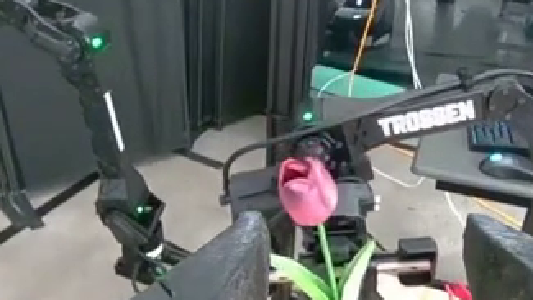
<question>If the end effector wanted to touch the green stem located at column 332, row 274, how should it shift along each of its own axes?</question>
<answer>Left 0.006 m, down 0.201 m and forward 0.275 m.</answer>
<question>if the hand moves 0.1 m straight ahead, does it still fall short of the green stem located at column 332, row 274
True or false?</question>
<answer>True.</answer>
